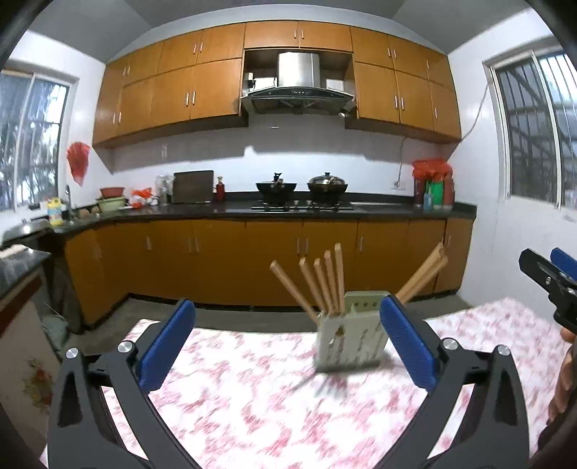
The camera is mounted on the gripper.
Input: Looking at this photo, what's the depth of pixel (425, 188), in metres?
Output: 1.82 m
Input: depth from camera for pixel (466, 295)
Give it in metres.
Output: 1.50 m
Input: What's the z-distance of pixel (188, 372) from the camera, in metres?
Output: 0.33 m
Input: Pixel (224, 351) is how far from the camera, in metres?
Output: 0.40 m
